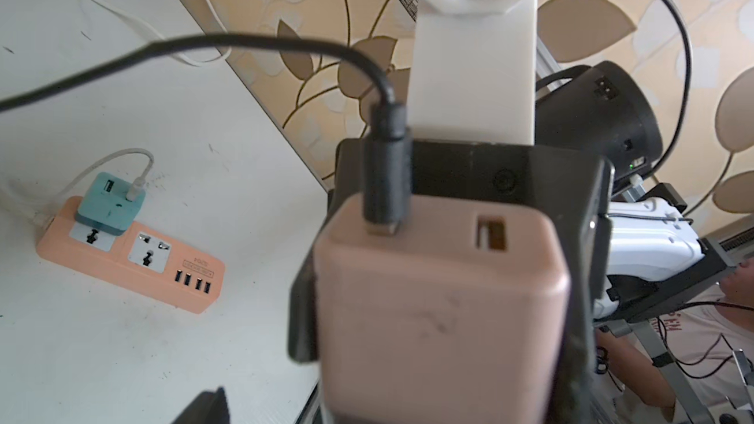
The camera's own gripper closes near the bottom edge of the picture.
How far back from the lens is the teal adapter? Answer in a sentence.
The camera sees the teal adapter at a depth of 33.3 centimetres.
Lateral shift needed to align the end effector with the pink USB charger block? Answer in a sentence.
The lateral offset of the pink USB charger block from the gripper fingertips is 1.2 centimetres right.
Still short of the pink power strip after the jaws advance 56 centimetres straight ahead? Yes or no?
No
